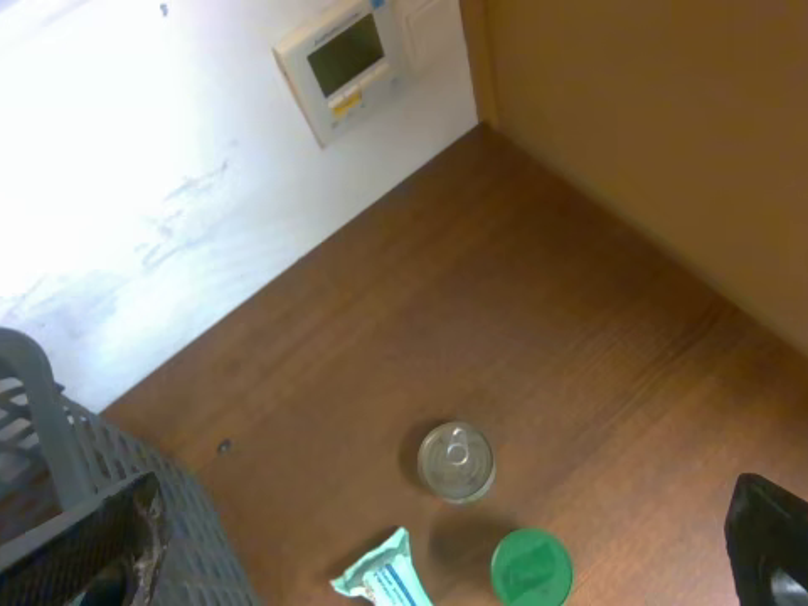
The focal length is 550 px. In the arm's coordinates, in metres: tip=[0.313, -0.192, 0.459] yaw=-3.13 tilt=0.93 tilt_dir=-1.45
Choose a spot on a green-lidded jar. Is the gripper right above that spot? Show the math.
Green-lidded jar: at (532, 573)
Spot straight below the gripper: (521, 575)
Offset right in the picture ~ 0.009 m
Offset up in the picture ~ 0.002 m
Picture right, in the arm's axes = (cos(yaw), sin(yaw)) = (cos(-3.13), sin(-3.13)) = (-1.000, -0.012)
Picture up, in the arm's axes = (-sin(yaw), cos(yaw)) = (0.012, -1.000)
Move = offset right * picture right + offset up * picture up = 0.009 * (-1.000, -0.012) + 0.002 * (0.012, -1.000) = (-0.009, -0.002) m
New position = tip + move = (0.313, -0.192) + (-0.009, -0.002) = (0.304, -0.194) m
Length of the move = sqrt((-0.009)**2 + (-0.002)**2) = 0.009 m
Lined up (within 0.02 m)? 0.009 < 0.02, so yes
